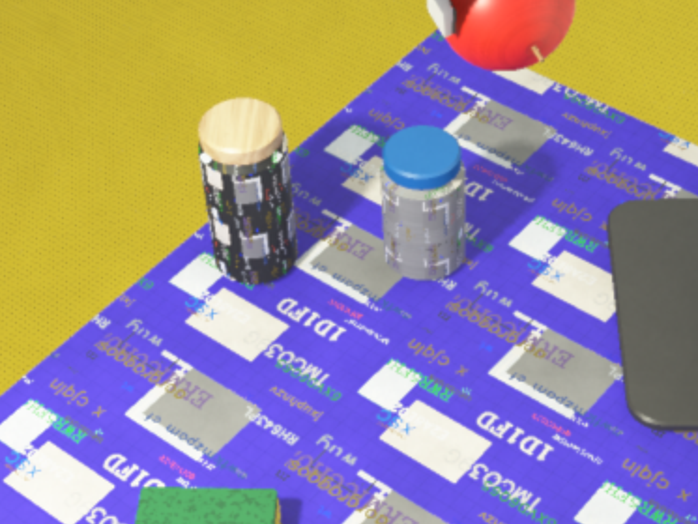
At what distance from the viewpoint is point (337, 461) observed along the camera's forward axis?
3.871ft

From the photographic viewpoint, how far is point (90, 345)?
1.265 m

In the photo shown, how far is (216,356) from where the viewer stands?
4.105 feet

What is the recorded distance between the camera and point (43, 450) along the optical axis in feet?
3.935

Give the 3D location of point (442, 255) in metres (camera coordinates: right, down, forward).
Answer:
(0.067, -0.005, 1.271)

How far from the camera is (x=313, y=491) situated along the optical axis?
116.3cm

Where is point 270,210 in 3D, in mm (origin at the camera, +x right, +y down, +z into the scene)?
(-55, -36, 1245)

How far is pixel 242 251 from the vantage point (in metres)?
1.268

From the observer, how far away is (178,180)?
2712 mm

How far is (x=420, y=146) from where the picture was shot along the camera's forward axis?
1237mm

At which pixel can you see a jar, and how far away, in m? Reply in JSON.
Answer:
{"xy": [247, 191], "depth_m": 1.225}
